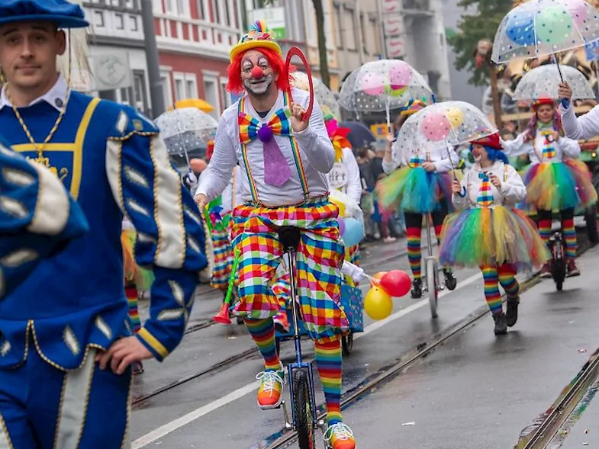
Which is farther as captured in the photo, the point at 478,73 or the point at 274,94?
the point at 478,73

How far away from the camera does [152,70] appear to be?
31103 millimetres

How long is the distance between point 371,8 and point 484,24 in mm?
7835

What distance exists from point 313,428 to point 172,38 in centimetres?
3736

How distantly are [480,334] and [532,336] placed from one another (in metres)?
0.69

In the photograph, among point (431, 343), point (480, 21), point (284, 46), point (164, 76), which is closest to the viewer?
point (431, 343)

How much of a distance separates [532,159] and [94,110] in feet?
50.5

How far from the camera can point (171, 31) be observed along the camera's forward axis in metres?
44.9

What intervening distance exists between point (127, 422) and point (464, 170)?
37.8 feet

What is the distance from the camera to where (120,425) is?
4746 mm

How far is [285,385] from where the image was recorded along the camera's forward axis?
33.2ft

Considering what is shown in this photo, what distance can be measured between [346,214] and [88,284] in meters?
7.48

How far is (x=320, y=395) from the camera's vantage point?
1081cm

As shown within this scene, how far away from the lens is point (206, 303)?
20908 mm

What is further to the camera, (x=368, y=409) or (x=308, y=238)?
(x=368, y=409)

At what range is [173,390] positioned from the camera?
469 inches

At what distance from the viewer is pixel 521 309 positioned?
630 inches

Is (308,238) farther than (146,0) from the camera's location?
No

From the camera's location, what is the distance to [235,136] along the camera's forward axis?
853 centimetres

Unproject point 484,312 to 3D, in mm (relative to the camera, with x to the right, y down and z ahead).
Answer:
(1754, 841, 15918)

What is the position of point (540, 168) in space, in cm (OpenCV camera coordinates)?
(272, -64, 1893)

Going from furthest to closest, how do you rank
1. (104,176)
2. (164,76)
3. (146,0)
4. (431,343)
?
(164,76)
(146,0)
(431,343)
(104,176)

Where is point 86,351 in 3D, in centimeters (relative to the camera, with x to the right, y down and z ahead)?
(-60, 36, 468)
